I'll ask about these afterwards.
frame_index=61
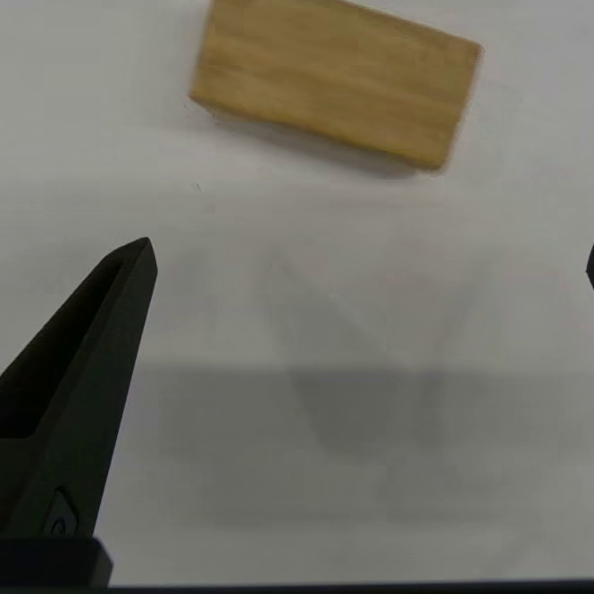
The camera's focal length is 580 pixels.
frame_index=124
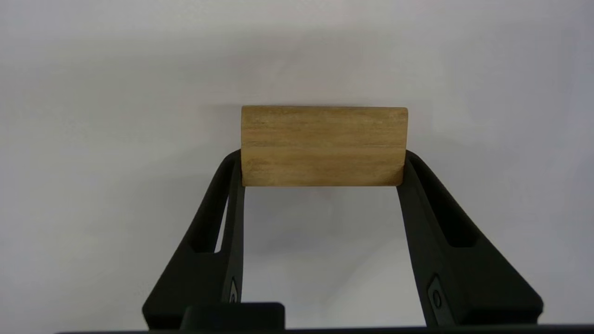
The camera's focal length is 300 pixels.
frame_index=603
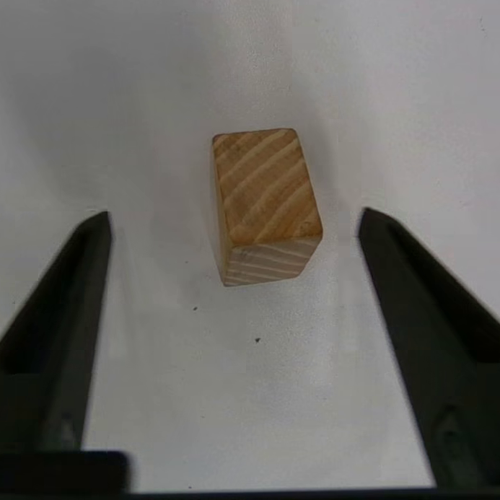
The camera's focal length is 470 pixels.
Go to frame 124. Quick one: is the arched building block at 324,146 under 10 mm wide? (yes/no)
no
